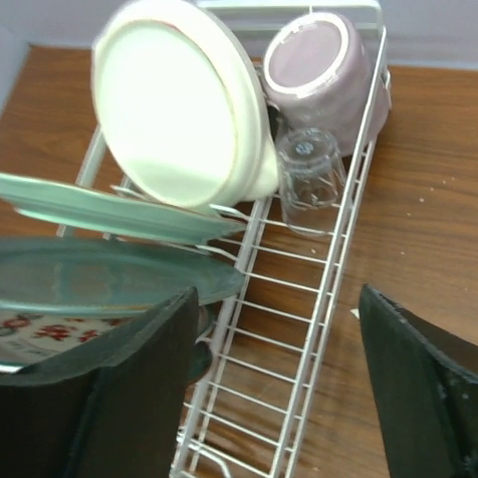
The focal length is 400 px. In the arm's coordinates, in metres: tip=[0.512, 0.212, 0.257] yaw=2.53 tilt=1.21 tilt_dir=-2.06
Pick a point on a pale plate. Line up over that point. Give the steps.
Pale plate: at (50, 201)
Going straight down, the gripper lands at: (363, 341)
Gap right in the image ≈ -0.141 m
Gap up in the image ≈ 0.065 m
Image right, in the arm's axes = (cos(yaw), sin(yaw)) = (cos(2.53), sin(2.53)) = (-0.819, 0.574)
Image up, in the arm's axes = (-sin(yaw), cos(yaw)) = (-0.574, -0.819)
Move = gap right * image right + gap up * image up = -0.141 * (-0.819, 0.574) + 0.065 * (-0.574, -0.819) = (0.078, -0.134) m
New position = tip + move = (0.512, 0.212) + (0.078, -0.134) = (0.590, 0.078) m
Length of the move = sqrt(0.078^2 + (-0.134)^2) = 0.155 m
Lined up to begin with (within 0.02 m)? 0.155 >= 0.02, so no
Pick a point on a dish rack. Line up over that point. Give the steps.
Dish rack: at (254, 20)
Going straight down, the gripper lands at: (363, 341)
Gap right in the image ≈ -0.060 m
Gap up in the image ≈ 0.268 m
Image right, in the arm's axes = (cos(yaw), sin(yaw)) = (cos(2.53), sin(2.53)) = (-0.819, 0.574)
Image up, in the arm's axes = (-sin(yaw), cos(yaw)) = (-0.574, -0.819)
Move = gap right * image right + gap up * image up = -0.060 * (-0.819, 0.574) + 0.268 * (-0.574, -0.819) = (-0.105, -0.254) m
New position = tip + move = (0.512, 0.212) + (-0.105, -0.254) = (0.407, -0.042) m
Length of the move = sqrt((-0.105)^2 + (-0.254)^2) = 0.275 m
Lined up to begin with (within 0.02 m)? 0.275 >= 0.02, so no
